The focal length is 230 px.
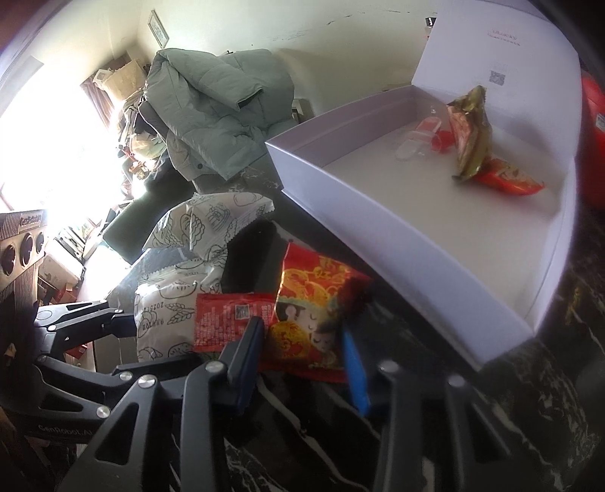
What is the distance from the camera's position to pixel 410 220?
0.161 meters

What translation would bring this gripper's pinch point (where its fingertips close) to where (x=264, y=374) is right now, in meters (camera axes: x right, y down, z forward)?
(-0.023, 0.033, 0.002)

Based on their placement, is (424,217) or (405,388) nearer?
(405,388)

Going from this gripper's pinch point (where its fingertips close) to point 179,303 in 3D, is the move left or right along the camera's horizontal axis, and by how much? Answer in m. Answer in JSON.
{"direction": "left", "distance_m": 0.077}

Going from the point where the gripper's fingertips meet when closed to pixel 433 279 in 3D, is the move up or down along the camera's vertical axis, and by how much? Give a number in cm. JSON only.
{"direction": "up", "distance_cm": 2.8}

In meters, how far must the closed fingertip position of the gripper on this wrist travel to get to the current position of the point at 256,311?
0.028

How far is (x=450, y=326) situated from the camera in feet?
0.331

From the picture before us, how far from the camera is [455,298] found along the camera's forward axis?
8.6 cm

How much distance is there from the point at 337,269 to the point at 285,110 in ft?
2.670

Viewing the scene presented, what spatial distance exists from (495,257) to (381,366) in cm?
12.3

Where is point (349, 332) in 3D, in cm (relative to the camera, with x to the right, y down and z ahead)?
(2.2, 3.2, 10.2)

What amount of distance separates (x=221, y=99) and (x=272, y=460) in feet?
2.615

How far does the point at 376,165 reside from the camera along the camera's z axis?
209 millimetres

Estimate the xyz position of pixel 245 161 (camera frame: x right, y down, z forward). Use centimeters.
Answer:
(-16.7, -30.5, 64.6)

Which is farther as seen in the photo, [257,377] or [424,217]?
[424,217]

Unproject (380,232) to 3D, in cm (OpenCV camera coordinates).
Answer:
(4.2, -1.5, 11.6)

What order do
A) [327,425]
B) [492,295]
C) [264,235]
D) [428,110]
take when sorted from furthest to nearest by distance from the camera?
[428,110] → [264,235] → [327,425] → [492,295]

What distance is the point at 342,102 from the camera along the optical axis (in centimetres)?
60.6

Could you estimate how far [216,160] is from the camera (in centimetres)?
59.5

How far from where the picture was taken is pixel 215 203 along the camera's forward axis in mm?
170

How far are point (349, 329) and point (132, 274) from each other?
0.272m

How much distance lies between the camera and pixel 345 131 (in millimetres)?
212

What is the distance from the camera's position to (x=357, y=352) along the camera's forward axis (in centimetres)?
8.8

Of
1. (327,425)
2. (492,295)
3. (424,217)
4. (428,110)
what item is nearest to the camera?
(492,295)

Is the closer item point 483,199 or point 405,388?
point 405,388

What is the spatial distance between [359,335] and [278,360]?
4.4 centimetres

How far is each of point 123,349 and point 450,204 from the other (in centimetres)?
33.4
